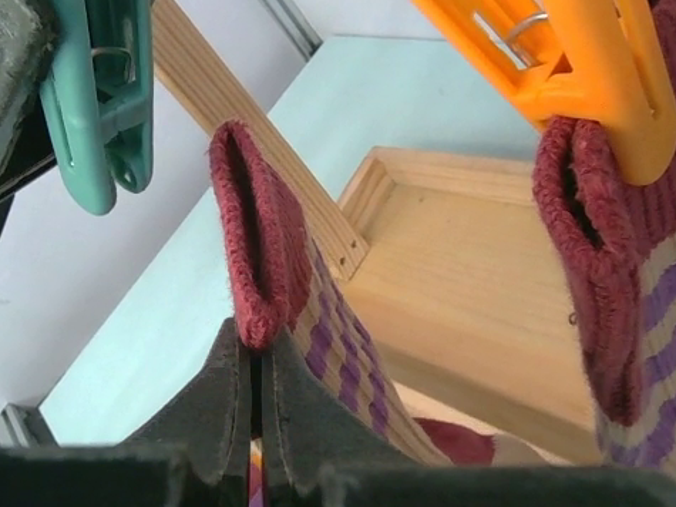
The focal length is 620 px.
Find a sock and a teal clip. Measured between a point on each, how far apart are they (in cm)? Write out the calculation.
Sock: at (282, 284), depth ≈ 12.9 cm
Teal clip: at (97, 87), depth ≈ 12.2 cm
Difference across the image ≈ 5.4 cm
Depth difference = 12.9 - 12.2 = 0.7 cm
Total distance = sqrt(difference across the image^2 + depth difference^2) = sqrt(5.4^2 + 0.7^2) = 5.4 cm
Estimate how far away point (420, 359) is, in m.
0.54
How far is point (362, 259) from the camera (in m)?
0.64
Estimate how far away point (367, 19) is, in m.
0.85
